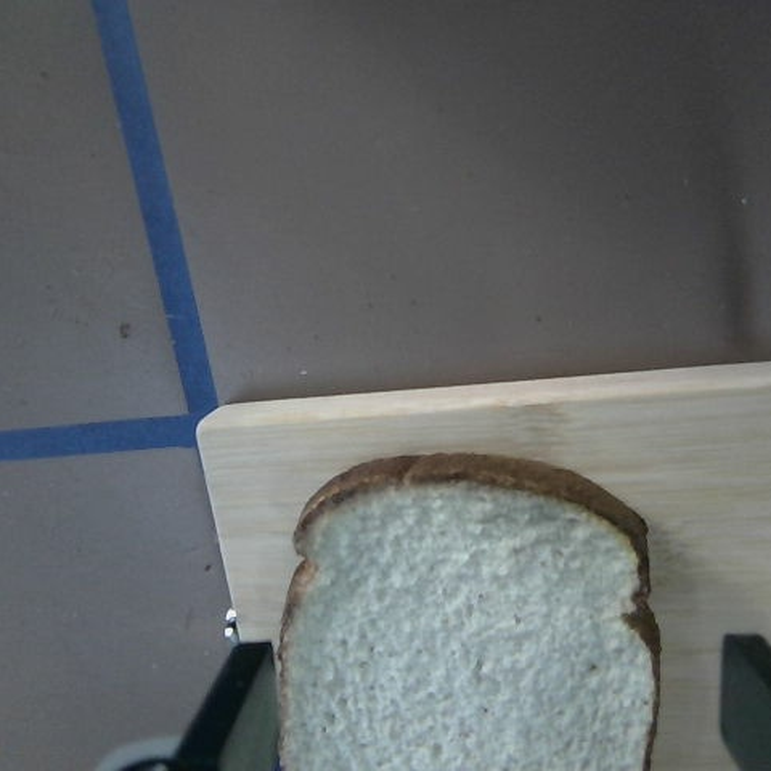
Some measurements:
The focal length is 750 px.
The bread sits 3.1cm from the gripper's fingertips.
